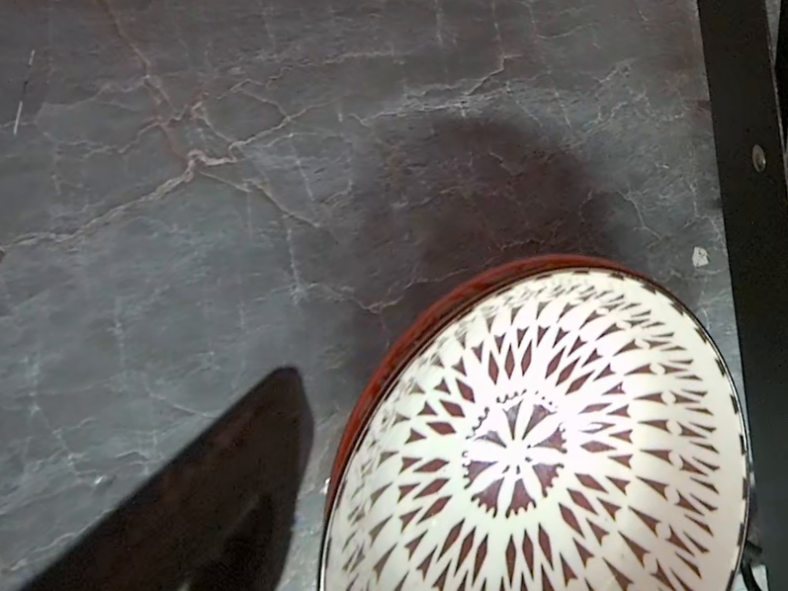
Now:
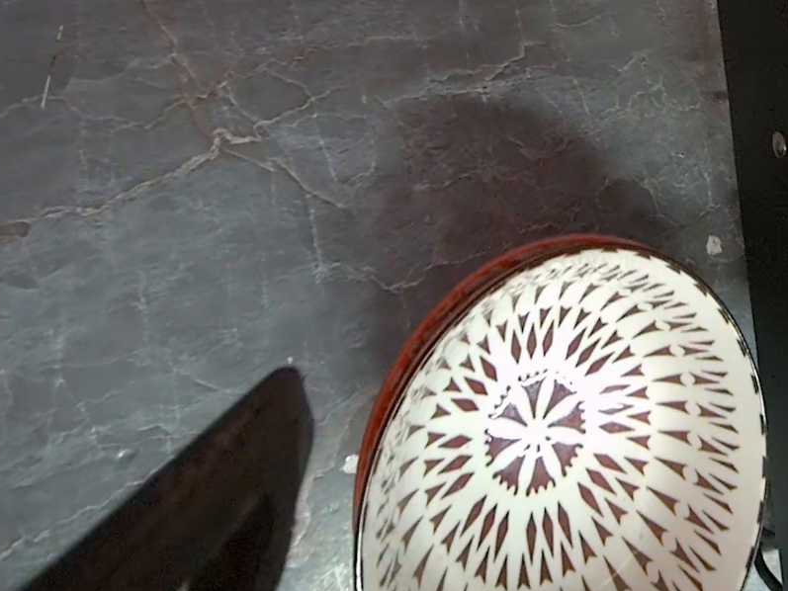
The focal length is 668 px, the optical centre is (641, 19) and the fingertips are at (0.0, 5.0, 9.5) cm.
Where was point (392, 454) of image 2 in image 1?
[361, 484]
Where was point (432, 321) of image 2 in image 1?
[402, 346]
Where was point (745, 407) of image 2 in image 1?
[725, 427]
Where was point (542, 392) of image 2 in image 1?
[521, 413]
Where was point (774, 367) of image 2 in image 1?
[760, 383]
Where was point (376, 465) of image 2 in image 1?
[340, 499]
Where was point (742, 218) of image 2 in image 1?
[726, 230]
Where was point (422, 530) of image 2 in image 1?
[396, 557]
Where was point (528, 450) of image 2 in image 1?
[507, 471]
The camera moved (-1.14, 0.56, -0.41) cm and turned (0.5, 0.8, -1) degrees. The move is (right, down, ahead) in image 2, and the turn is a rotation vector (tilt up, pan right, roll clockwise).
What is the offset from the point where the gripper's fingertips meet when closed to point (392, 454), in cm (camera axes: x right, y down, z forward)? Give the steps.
Same point in image 1: (361, 484)
Lens distortion: small
Corrected for the turn = (361, 484) rotated by (-0.5, -0.8, 1) degrees = (340, 490)
Parallax in x = 340 − 392 = -52 px
Pixels from centre = 340 − 641 = -301 px
Depth = (focal length × move right − pixels from centre × move ahead) ÷ parallax = (668 × (-1.14) − (-301) × (-0.41)) ÷ (-52) = (-761.52 − 123.41) ÷ (-52) = -884.93 ÷ (-52) = 17.0 cm
Right of the camera ≈ -6.3 cm
Down from the camera ≈ 10.4 cm
Offset = (right, down, depth) − fingertips = (-6.3, 10.4, 17.0) − (0.0, 5.0, 9.5) = (-6.3, 5.4, 7.5) cm
Would closing now pinch that exact spot? no
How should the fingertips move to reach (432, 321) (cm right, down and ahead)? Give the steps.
Same point in image 1: (402, 346)
Lens distortion: small
Corrected for the turn = (402, 346) rotated by (-0.5, -0.8, 1) degrees = (385, 351)
Parallax in x = 385 − 432 = -47 px
Pixels from centre = 385 − 641 = -256 px
Depth = (focal length × move right − pixels from centre × move ahead) ÷ parallax = (668 × (-1.14) − (-256) × (-0.41)) ÷ (-47) = (-761.52 − 104.96) ÷ (-47) = -866.48 ÷ (-47) = 18.4 cm
Right of the camera ≈ -5.7 cm
Down from the camera ≈ 7.8 cm
Offset = (right, down, depth) − fingertips = (-5.7, 7.8, 18.4) − (0.0, 5.0, 9.5) = (-5.7, 2.8, 8.9) cm
Would closing now pinch that exact spot? no
